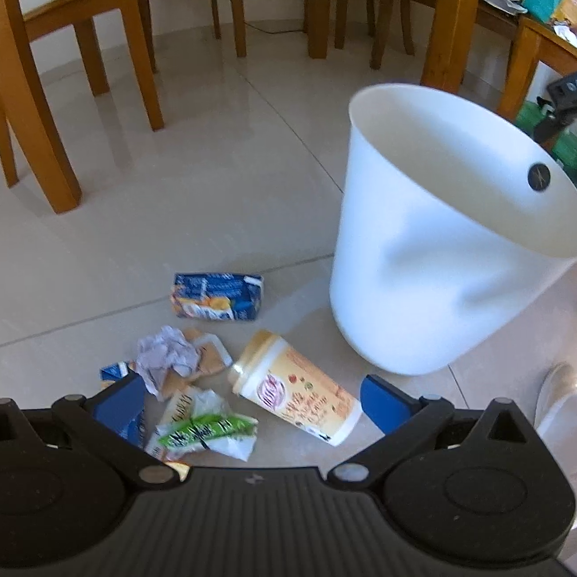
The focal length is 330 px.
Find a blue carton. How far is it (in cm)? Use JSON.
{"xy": [218, 296], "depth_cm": 37.4}
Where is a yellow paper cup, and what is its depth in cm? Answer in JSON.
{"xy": [293, 386], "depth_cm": 28.1}
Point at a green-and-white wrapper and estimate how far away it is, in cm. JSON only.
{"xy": [209, 428], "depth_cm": 30.2}
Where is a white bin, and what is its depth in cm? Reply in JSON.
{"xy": [448, 249], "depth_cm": 17.1}
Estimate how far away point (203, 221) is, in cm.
48.5
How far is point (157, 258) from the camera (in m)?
0.451
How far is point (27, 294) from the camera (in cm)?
43.2
